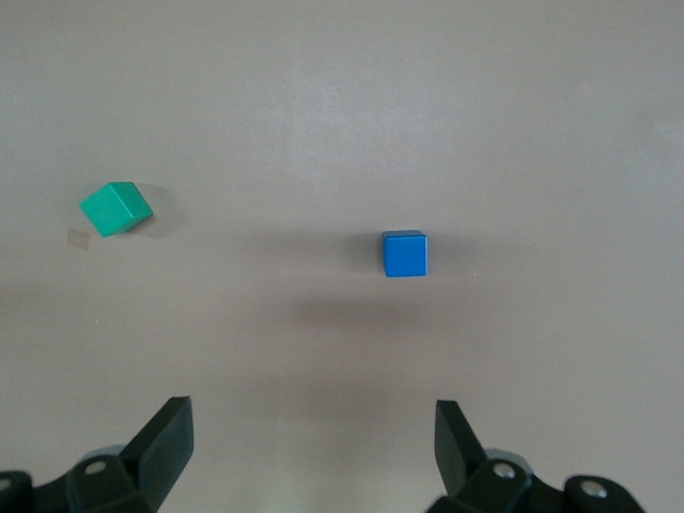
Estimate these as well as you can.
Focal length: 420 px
<question>Sorting detections by x descending, would the green cube @ (118, 207) come after or before an object sitting exactly at the image centre? Format: JSON</question>
<answer>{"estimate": "after"}</answer>
<question>With left and right reversed by mistake, which of the green cube @ (118, 207) or the blue block @ (404, 248) would be picked as 'the one on the right'? Format: JSON</question>
<answer>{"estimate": "the green cube"}</answer>
